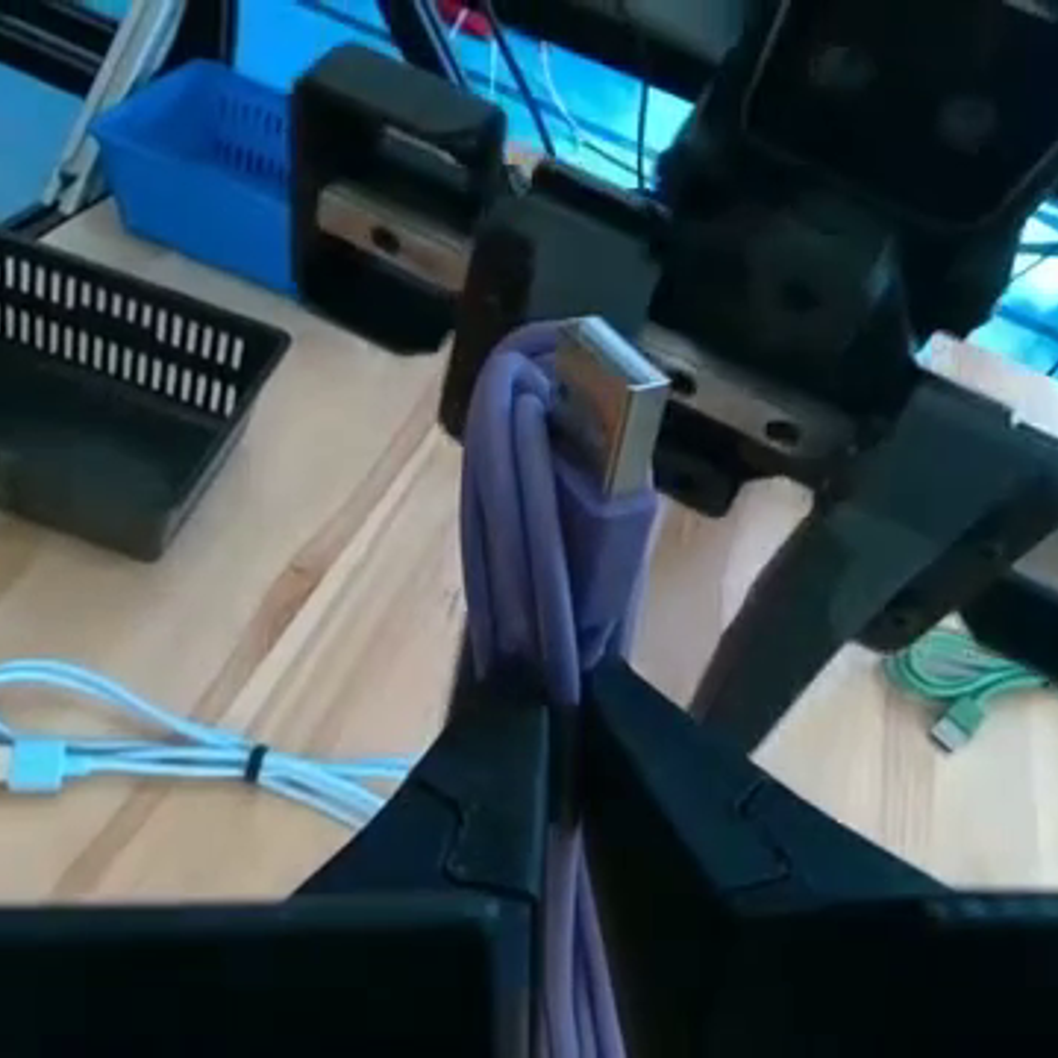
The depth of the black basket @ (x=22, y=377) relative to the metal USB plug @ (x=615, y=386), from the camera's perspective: farther.
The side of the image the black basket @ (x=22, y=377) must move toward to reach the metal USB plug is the right.
